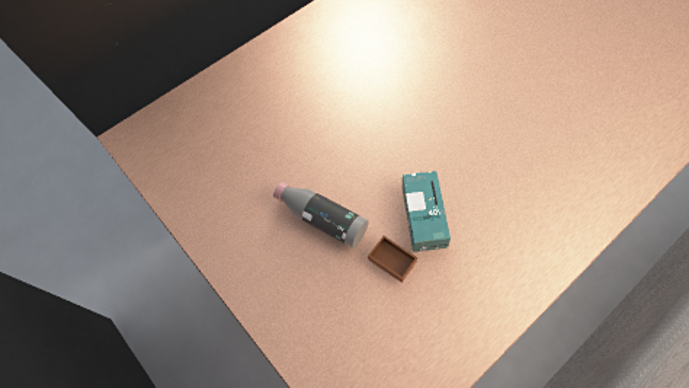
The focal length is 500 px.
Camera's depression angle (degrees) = 64
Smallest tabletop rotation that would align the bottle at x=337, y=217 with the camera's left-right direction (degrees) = 32
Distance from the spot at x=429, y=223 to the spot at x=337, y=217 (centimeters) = 14.5
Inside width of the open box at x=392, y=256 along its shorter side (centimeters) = 3.7
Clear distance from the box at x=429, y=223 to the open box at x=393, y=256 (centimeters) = 0.9
